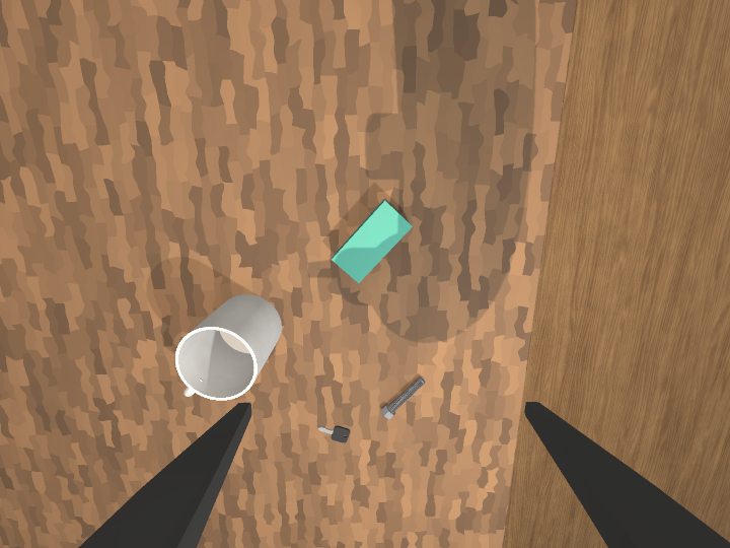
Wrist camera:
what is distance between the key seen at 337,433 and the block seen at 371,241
That's roughly 27.5 cm.
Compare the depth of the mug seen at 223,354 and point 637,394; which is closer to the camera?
the mug seen at 223,354
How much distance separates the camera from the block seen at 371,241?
The block seen at 371,241 sits about 37.7 cm away.
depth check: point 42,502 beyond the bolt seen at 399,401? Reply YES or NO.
YES
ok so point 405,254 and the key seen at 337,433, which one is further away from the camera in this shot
the key seen at 337,433
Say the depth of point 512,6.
34.2 cm from the camera.
